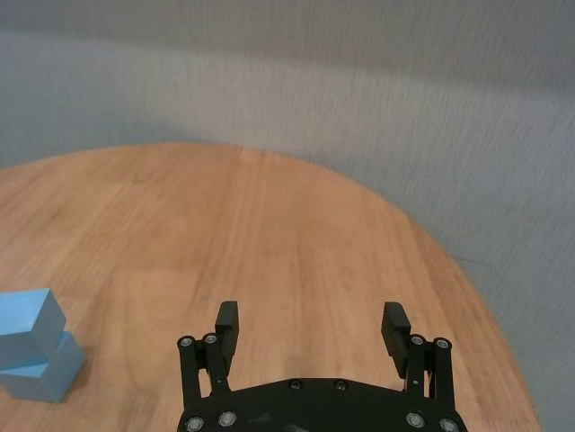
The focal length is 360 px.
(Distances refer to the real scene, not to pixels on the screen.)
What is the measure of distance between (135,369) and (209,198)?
20.0cm

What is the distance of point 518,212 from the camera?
0.428m

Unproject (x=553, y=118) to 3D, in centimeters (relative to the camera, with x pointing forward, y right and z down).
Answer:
(36.1, 27.4, -10.2)

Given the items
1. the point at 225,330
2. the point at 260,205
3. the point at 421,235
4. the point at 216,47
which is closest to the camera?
the point at 225,330

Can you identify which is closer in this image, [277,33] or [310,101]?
[277,33]

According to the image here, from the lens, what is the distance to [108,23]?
1.468 feet

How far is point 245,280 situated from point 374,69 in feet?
0.873

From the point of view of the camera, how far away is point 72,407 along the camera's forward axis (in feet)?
0.689

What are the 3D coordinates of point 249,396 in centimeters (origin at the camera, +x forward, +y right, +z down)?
(10.6, -1.1, 5.3)

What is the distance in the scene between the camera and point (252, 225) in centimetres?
35.3

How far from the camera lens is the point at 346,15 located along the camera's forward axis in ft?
1.196

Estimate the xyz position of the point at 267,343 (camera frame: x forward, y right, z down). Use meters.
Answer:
(0.248, -0.014, 0.088)

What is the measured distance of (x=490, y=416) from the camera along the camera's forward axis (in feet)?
0.693

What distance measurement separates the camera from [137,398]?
215 mm

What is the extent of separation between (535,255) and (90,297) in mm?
507

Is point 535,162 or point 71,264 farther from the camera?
point 535,162

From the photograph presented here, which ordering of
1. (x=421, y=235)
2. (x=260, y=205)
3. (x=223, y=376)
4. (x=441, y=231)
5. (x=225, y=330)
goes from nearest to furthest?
1. (x=223, y=376)
2. (x=225, y=330)
3. (x=421, y=235)
4. (x=260, y=205)
5. (x=441, y=231)

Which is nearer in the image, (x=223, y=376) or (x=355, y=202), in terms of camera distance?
(x=223, y=376)

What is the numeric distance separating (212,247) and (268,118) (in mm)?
209

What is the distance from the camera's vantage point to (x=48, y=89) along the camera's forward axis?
536 mm

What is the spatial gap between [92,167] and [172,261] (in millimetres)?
214

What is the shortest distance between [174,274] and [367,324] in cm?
16.2

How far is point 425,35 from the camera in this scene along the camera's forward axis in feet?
1.160
